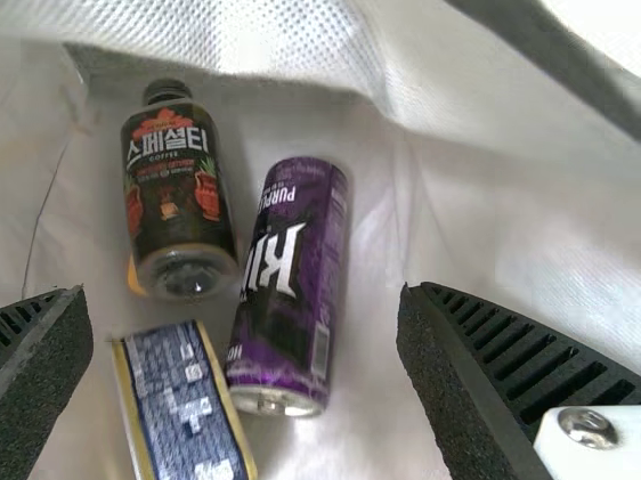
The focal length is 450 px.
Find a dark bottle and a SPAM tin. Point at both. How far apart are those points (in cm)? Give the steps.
Dark bottle: at (179, 190), depth ≈ 26.3 cm
SPAM tin: at (184, 416), depth ≈ 20.9 cm
Difference across the image ≈ 11.6 cm
Depth difference = 26.3 - 20.9 = 5.4 cm
Straight-line distance = √(difference across the image² + depth difference²) = √(11.6² + 5.4²) = 12.8 cm
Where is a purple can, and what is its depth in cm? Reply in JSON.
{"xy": [292, 287], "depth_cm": 23.8}
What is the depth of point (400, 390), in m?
0.262
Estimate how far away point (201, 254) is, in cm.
25.2
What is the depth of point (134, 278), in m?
0.268
